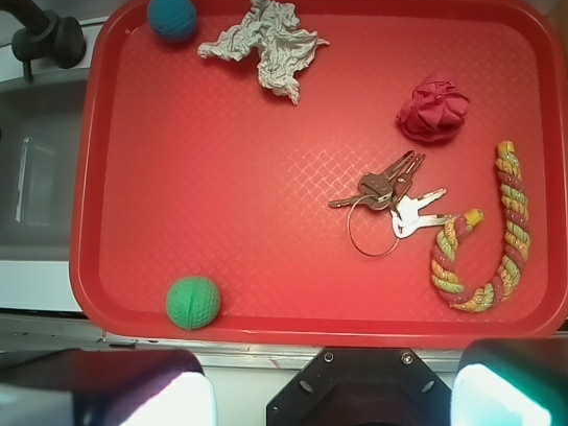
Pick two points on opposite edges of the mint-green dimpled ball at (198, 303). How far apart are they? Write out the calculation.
True size ≈ 3.7 cm
Opposite edges: (166, 303), (220, 303)
Size in the image = 220 - 166 = 54 px
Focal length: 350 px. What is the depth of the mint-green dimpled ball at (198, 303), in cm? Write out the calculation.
Distance from the camera = focal length * true size / size in the image = 350 * 3.7 / 54 = 24.0 cm
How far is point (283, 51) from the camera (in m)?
0.27
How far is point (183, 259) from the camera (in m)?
0.27
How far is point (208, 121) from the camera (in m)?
0.28
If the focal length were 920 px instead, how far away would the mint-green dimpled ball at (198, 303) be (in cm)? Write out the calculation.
Distance from the camera = focal length * true size / size in the image = 920 * 3.7 / 54 = 63.0 cm
